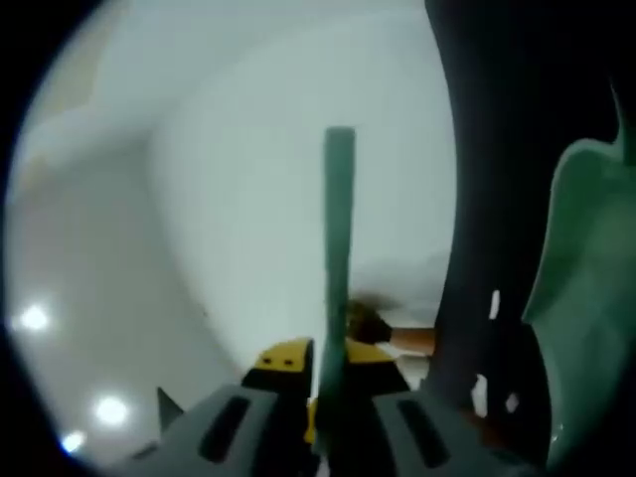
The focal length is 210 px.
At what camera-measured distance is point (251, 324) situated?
110.6 cm

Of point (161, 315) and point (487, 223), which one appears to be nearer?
point (487, 223)

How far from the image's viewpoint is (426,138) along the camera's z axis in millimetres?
415

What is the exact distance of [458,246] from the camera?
39.5cm

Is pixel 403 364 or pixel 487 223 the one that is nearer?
pixel 487 223

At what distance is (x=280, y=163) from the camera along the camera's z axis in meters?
0.59

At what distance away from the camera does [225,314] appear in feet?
3.99

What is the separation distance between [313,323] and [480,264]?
2.488ft

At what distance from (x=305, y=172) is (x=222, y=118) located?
40.5 cm

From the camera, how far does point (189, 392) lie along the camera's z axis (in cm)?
122.0

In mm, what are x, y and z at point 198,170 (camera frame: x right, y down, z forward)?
(-561, -302, 750)

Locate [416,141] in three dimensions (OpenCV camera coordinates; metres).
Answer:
(0.215, -0.235, 0.428)

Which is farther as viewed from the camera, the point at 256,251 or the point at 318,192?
the point at 256,251

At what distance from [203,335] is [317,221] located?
1.71 metres

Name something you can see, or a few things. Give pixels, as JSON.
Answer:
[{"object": "broad green dustpan", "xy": [586, 298]}, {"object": "longer green shaft", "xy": [339, 229]}]

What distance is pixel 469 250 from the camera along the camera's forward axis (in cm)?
30.3

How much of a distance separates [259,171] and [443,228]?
580 millimetres

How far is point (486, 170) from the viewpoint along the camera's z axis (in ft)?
0.67
